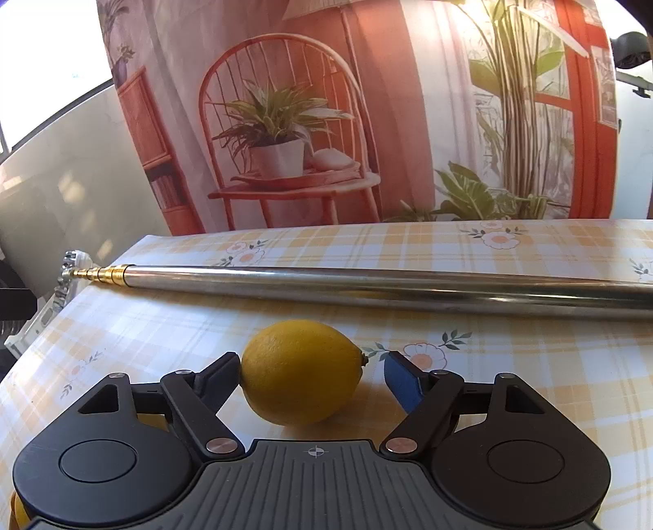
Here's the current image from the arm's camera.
How wide is the lemon @ (x=302, y=371), for grasping purposes?
A) 13.4 centimeters
B) 20.7 centimeters
C) 5.6 centimeters
D) 8.6 centimeters
Answer: C
